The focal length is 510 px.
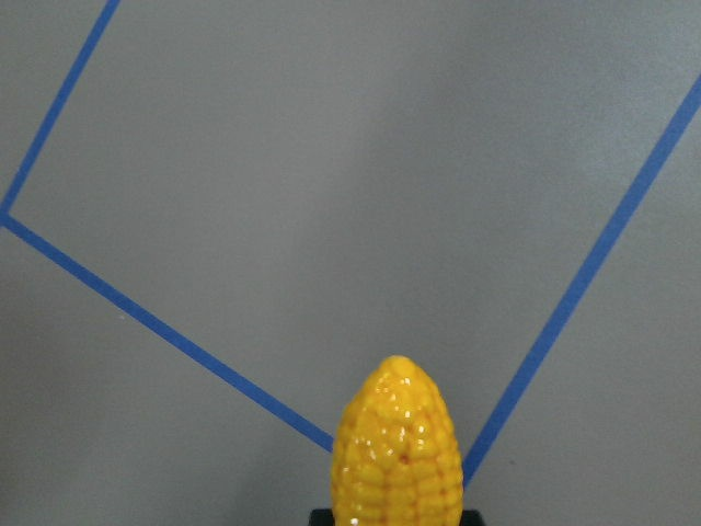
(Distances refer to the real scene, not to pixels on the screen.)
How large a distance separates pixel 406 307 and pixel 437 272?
31 mm

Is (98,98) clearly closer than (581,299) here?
No

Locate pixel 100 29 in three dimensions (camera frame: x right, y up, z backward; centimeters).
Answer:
(-19.4, 18.0, -39.0)

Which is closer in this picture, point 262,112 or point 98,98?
point 262,112

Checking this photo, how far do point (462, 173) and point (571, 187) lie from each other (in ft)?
0.23

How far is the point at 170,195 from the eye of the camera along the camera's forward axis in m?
0.37

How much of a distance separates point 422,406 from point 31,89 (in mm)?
399

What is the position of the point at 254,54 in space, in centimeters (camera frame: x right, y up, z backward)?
(-7.0, 15.0, -36.6)

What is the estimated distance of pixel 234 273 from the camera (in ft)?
1.18

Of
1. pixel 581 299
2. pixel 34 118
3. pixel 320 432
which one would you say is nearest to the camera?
pixel 581 299

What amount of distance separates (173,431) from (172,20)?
0.996ft

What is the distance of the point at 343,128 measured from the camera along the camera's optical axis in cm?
35.2

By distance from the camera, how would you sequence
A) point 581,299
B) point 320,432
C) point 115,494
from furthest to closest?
point 115,494 > point 320,432 > point 581,299

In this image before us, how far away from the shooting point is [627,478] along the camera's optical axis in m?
0.31

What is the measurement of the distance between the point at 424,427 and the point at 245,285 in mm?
211

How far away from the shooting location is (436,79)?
1.123ft

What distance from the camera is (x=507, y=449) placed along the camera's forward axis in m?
0.32

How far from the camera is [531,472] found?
0.32 meters

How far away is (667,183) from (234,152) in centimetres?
28.7

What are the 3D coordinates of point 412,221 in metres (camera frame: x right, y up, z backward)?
(0.042, 0.026, -0.340)

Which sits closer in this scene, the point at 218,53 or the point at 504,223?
the point at 504,223

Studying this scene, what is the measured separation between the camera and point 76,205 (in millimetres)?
385

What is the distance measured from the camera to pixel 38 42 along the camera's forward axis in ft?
1.31
